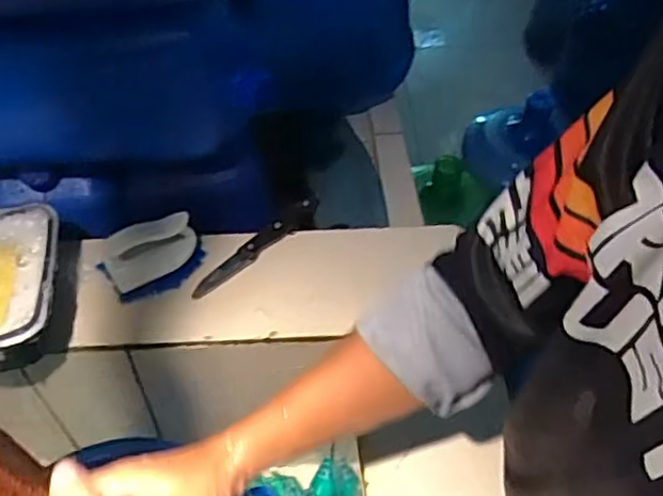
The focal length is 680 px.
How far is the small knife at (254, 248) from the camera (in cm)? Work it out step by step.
Opposite edges: (196, 286), (316, 209)
Real size across the view ≈ 15.3 cm
Size in pixels = √((316 − 196)² + (286 − 209)²) = 143 px
Depth = focal length × real size / size in pixels = 680 × 15.3 / 143 = 72.8 cm
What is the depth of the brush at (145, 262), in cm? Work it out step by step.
Opposite edges: (100, 270), (199, 237)
Real size across the view ≈ 10.7 cm
Size in pixels = √((199 − 100)² + (270 − 237)²) = 104 px
Depth = focal length × real size / size in pixels = 680 × 10.7 / 104 = 70.0 cm
